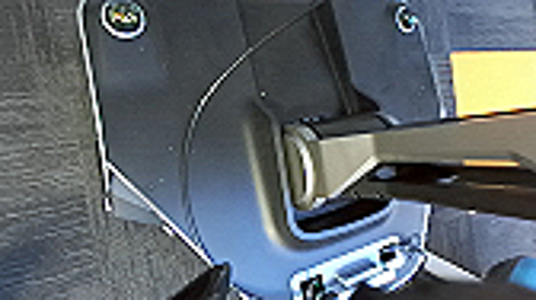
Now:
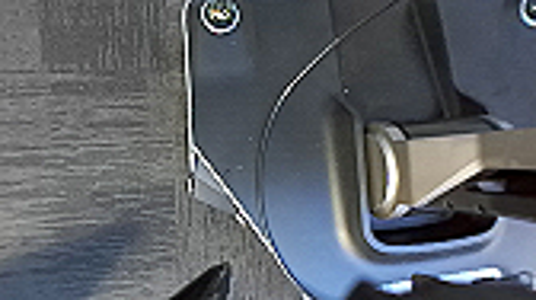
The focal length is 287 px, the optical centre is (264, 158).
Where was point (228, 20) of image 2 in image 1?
[133, 24]
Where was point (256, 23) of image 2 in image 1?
[165, 27]
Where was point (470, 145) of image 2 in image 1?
[368, 143]
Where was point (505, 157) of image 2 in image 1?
[394, 153]
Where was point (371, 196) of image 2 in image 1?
[293, 192]
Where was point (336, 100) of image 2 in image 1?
[254, 104]
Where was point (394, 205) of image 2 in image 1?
[313, 199]
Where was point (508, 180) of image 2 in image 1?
[397, 167]
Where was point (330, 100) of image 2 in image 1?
[248, 104]
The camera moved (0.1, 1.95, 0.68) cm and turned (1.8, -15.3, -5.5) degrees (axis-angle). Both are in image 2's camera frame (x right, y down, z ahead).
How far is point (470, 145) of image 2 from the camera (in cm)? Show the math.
Match in image 1: (368, 143)
Lens distortion: small
With the camera's turn undone = (368, 143) rotated by (-1.8, 15.3, 5.5) degrees = (467, 166)
Shift in y = 166 − 145 = 21 px
Pixels from centre = 166 − 158 = 8 px
Depth = (focal length × move down − pixels from centre × move ahead) ÷ shift = (287 × 1.95 − 8 × 0.68) ÷ 21 = (559.65 − 5.44) ÷ 21 = 554.21 ÷ 21 = 26.4 cm
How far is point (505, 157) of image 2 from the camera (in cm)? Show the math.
Match in image 1: (394, 153)
Lens distortion: small
With the camera's turn undone = (394, 153) rotated by (-1.8, 15.3, 5.5) degrees = (501, 181)
Shift in y = 181 − 157 = 24 px
Pixels from centre = 181 − 158 = 23 px
Depth = (focal length × move down − pixels from centre × move ahead) ÷ shift = (287 × 1.95 − 23 × 0.68) ÷ 24 = (559.65 − 15.64) ÷ 24 = 544.01 ÷ 24 = 22.7 cm
